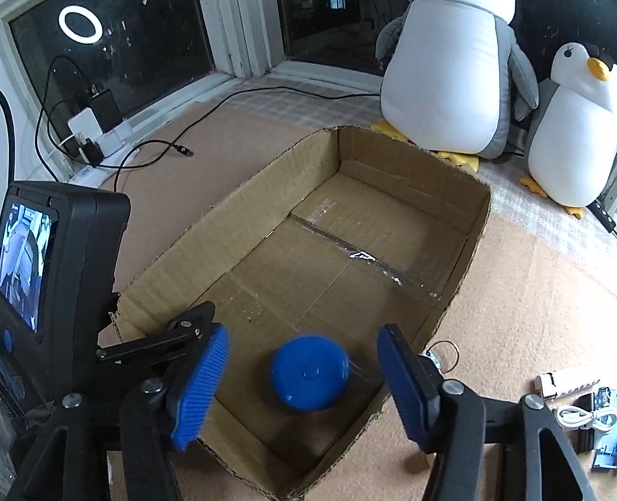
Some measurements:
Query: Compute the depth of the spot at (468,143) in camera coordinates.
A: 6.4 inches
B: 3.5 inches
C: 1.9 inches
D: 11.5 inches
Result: D
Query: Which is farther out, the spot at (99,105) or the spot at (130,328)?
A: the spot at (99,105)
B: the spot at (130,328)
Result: A
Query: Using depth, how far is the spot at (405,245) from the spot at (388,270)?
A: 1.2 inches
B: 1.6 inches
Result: A
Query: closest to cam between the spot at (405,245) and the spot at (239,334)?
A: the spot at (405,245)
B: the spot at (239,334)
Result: B
